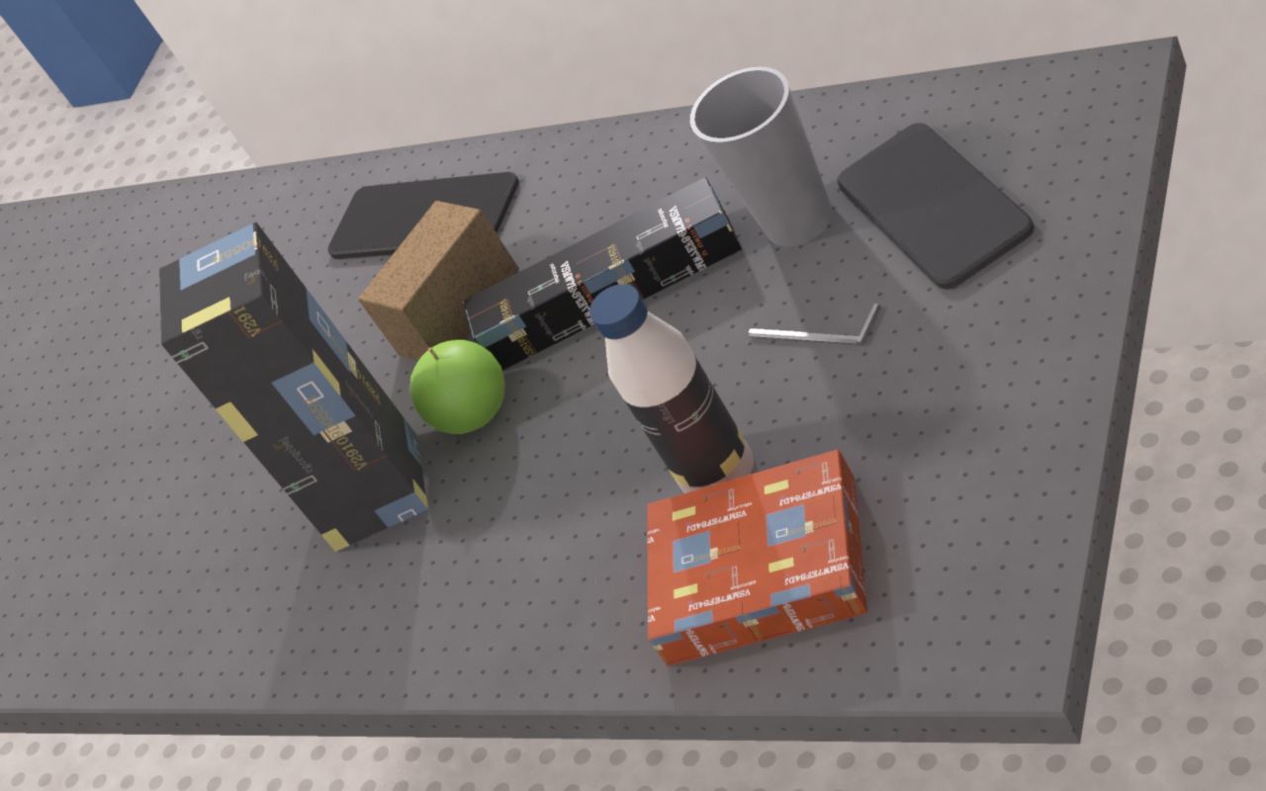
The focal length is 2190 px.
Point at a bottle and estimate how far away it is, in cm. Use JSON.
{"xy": [669, 393], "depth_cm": 124.3}
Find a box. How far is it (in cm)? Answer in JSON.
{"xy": [754, 559], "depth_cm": 122.7}
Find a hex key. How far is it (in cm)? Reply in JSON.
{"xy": [822, 337], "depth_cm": 135.4}
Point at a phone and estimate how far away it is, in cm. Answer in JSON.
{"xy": [406, 204], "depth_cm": 162.3}
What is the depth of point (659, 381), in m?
1.236
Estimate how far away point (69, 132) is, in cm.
322.5
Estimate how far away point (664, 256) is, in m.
1.434
